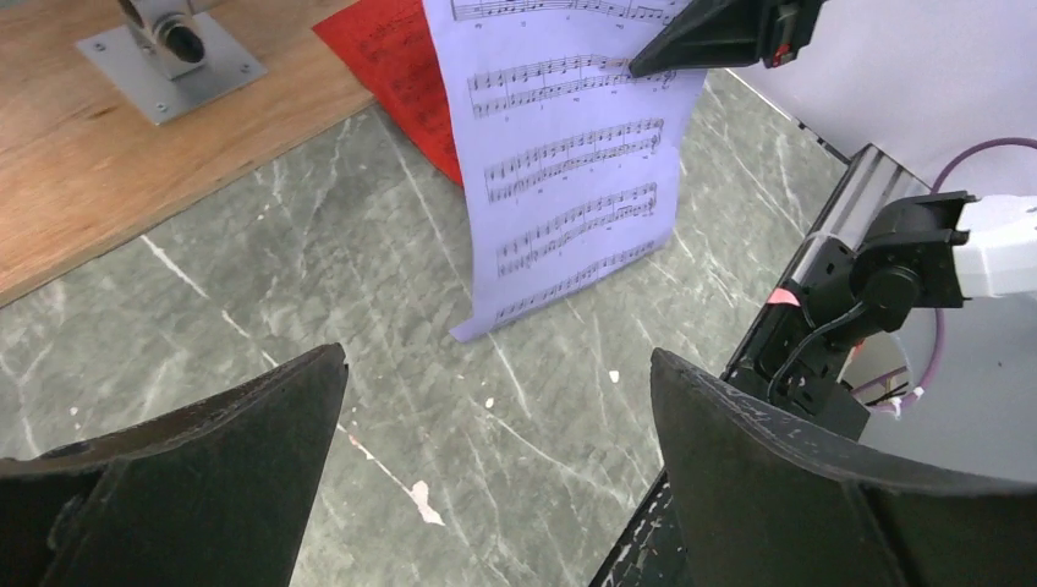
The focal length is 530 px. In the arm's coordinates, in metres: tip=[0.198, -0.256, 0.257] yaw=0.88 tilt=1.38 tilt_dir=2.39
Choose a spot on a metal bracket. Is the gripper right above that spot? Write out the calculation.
Metal bracket: at (171, 49)
Spot straight below the gripper: (413, 484)
Offset right in the picture ≈ -0.213 m
Offset up in the picture ≈ 0.289 m
Picture right, in the arm's axes = (cos(yaw), sin(yaw)) = (cos(0.88), sin(0.88)) = (0.637, 0.771)
Picture up, in the arm's axes = (-sin(yaw), cos(yaw)) = (-0.771, 0.637)
Move = offset right × picture right + offset up × picture up = -0.213 × (0.637, 0.771) + 0.289 × (-0.771, 0.637) = (-0.358, 0.020) m
Goal = tip + move = (0.198, -0.256) + (-0.358, 0.020) = (-0.160, -0.236) m
Distance to move = √((-0.358)² + 0.020²) = 0.359 m
Lined up (within 0.02 m)? 0.359 ≥ 0.02, so no
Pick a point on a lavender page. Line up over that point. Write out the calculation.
Lavender page: at (557, 159)
Spot straight below the gripper: (413, 484)
Offset right in the picture ≈ 0.067 m
Offset up in the picture ≈ 0.200 m
Picture right, in the arm's axes = (cos(yaw), sin(yaw)) = (cos(0.88), sin(0.88)) = (0.637, 0.771)
Picture up, in the arm's axes = (-sin(yaw), cos(yaw)) = (-0.771, 0.637)
Move = offset right × picture right + offset up × picture up = 0.067 × (0.637, 0.771) + 0.200 × (-0.771, 0.637) = (-0.112, 0.179) m
Goal = tip + move = (0.198, -0.256) + (-0.112, 0.179) = (0.086, -0.077) m
Distance to move = √((-0.112)² + 0.179²) = 0.211 m
Lined up already (within 0.02 m)? 0.211 ≥ 0.02, so no
